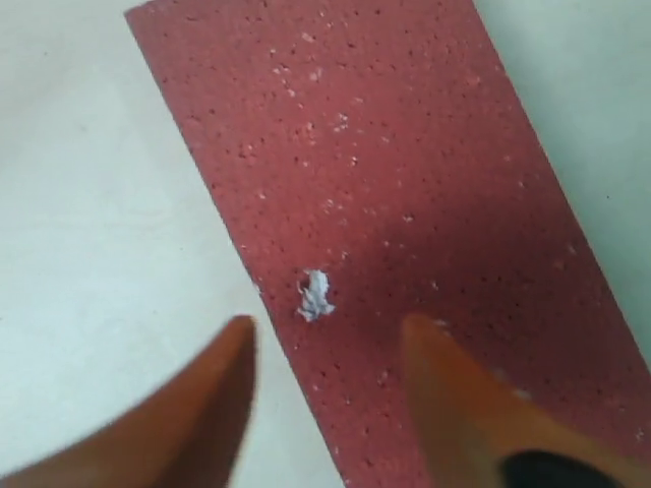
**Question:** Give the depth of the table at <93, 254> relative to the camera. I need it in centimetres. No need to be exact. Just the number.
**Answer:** 22

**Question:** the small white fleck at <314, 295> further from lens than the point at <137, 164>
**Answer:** no

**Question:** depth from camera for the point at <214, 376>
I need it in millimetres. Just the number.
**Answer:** 87

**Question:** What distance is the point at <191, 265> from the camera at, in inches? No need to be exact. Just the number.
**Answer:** 9

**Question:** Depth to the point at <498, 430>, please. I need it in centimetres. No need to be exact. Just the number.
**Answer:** 7

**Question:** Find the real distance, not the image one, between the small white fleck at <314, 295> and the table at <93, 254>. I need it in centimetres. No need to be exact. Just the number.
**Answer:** 11

